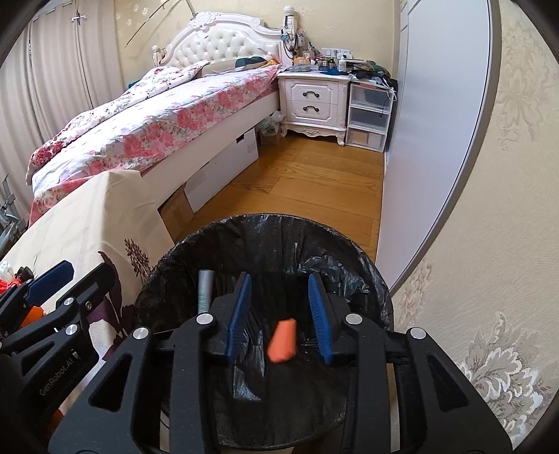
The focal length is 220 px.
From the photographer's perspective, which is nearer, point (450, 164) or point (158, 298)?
point (158, 298)

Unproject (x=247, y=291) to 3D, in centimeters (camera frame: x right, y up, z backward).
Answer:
(-1.6, -3.2, -10.0)

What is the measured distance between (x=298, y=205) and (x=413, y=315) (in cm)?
89.7

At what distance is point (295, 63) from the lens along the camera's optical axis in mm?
1457

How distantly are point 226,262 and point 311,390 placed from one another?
0.193 meters

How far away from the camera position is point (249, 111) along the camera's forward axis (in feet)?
4.013

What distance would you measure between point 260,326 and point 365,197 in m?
1.064

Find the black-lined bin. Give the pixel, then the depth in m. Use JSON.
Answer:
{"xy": [363, 265], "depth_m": 0.209}

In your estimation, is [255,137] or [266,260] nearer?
[266,260]

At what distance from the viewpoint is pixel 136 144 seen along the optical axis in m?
0.612

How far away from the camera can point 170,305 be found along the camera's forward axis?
0.242m

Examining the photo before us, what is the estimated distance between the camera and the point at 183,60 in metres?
1.724

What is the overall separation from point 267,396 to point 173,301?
0.168m

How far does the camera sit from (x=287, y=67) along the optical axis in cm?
144.3

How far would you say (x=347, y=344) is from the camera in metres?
0.064

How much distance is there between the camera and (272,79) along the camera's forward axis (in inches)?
51.55

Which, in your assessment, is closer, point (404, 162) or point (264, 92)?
point (404, 162)

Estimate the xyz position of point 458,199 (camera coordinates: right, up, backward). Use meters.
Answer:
(0.247, 0.036, -0.221)
